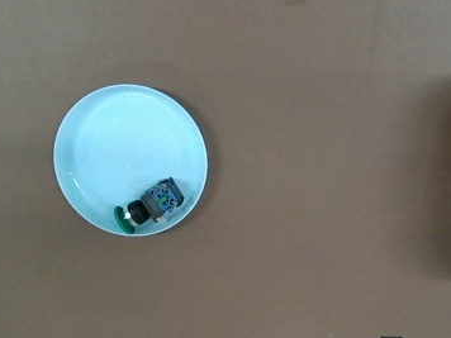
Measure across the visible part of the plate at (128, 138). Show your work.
Real size ≈ 18.5 cm
Edge pixels: (53, 160), (207, 160)
Size in the image = 207 - 53 = 154 px
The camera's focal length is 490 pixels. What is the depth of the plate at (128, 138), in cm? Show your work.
Depth = focal length · real size / size in the image = 490 · 18.5 / 154 = 58.9 cm
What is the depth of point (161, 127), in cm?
59.1
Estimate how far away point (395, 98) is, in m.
0.583
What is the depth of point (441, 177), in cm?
59.9
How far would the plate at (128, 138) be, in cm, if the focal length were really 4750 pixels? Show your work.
Depth = focal length · real size / size in the image = 4750 · 18.5 / 154 = 570.6 cm
